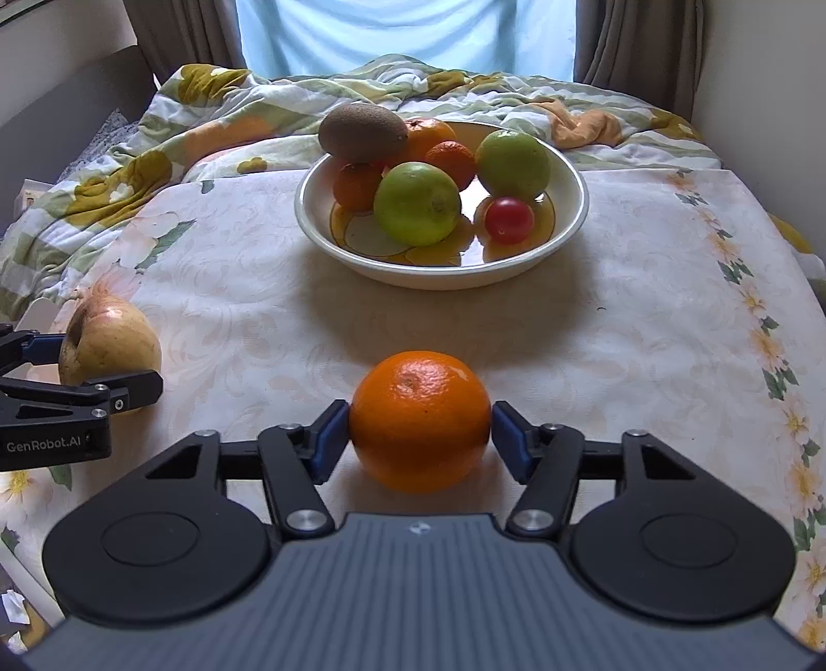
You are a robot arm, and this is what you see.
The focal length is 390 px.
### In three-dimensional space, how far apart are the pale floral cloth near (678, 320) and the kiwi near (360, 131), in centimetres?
about 22.9 cm

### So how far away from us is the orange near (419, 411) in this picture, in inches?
about 4.5 in

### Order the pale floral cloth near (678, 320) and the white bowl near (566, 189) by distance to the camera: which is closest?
the pale floral cloth

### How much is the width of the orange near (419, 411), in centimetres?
about 4.6 cm

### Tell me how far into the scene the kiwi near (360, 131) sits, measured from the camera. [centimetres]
about 22.3 cm

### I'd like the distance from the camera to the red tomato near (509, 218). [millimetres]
about 218 mm

